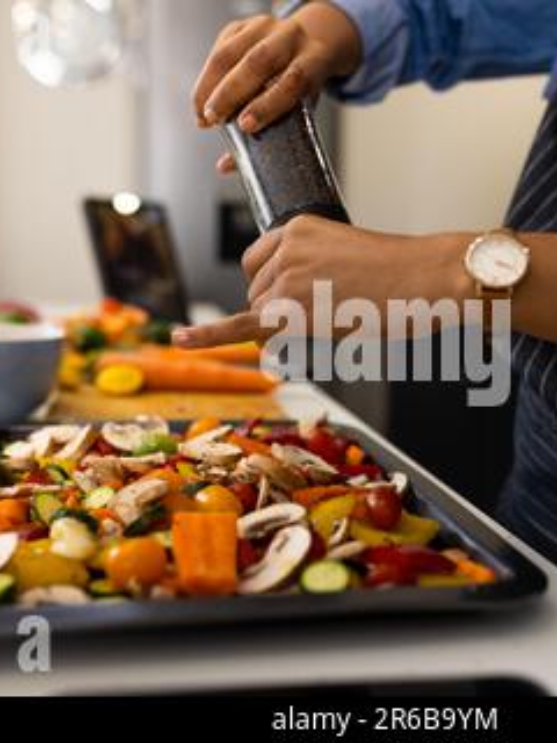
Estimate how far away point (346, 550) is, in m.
0.60
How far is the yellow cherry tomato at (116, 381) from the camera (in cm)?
141.7
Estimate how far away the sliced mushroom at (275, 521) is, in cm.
63.5
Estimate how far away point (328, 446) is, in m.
0.86
